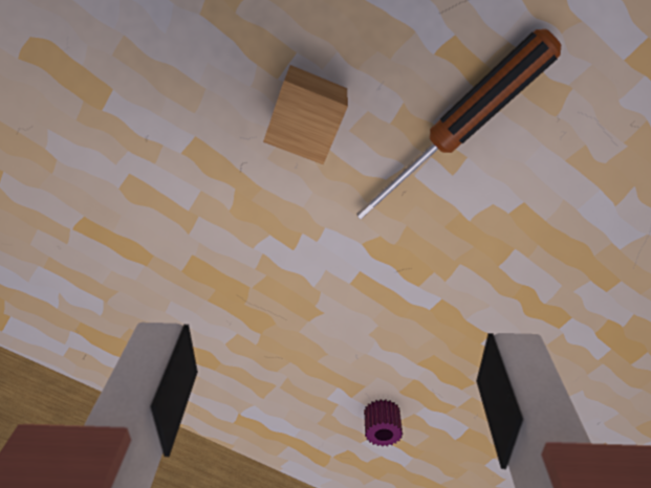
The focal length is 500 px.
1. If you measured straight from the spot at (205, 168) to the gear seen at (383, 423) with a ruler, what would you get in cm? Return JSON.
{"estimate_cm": 21.2}
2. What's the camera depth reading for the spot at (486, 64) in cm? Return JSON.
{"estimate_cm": 23.7}
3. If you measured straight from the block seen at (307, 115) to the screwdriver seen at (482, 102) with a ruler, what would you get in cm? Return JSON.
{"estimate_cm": 8.1}
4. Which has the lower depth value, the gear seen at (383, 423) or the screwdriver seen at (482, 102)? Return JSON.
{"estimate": "screwdriver"}
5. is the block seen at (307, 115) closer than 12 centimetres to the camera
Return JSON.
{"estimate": false}
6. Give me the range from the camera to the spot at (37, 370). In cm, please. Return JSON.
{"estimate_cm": 147.9}
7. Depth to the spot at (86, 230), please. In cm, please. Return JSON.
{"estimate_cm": 29.3}
